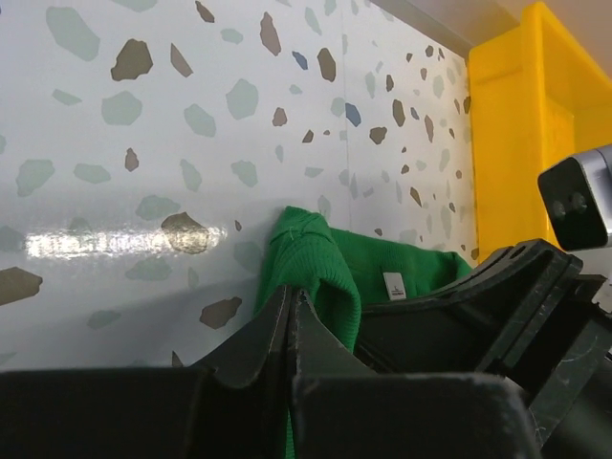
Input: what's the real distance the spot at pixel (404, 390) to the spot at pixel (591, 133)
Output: About 0.674 meters.
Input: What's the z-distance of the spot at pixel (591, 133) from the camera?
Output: Depth: 0.546 meters.
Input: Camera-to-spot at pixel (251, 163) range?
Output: Approximately 0.179 meters.
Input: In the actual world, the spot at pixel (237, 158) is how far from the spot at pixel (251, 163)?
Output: Looks like 0.007 meters.
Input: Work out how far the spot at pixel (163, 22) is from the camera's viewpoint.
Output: 0.153 meters, roughly.
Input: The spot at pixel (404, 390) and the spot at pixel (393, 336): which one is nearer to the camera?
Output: The spot at pixel (404, 390) is nearer the lens.
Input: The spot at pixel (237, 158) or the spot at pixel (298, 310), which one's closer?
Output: The spot at pixel (298, 310) sits closer.
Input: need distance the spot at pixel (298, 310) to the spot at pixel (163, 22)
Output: Somewhere around 0.131 meters.
